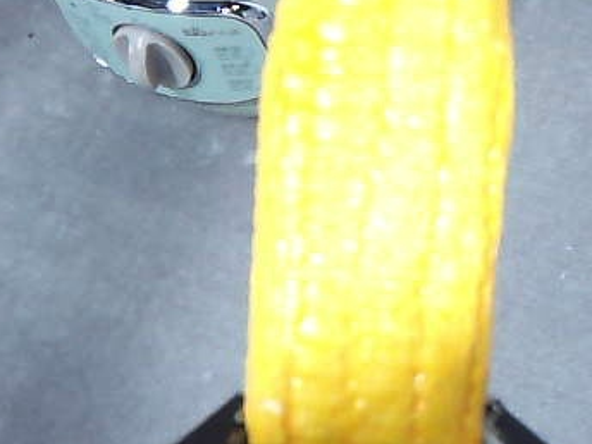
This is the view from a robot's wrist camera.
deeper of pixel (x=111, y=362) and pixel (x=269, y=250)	pixel (x=111, y=362)
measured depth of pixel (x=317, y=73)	107mm
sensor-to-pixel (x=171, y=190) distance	445mm
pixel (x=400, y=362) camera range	106mm
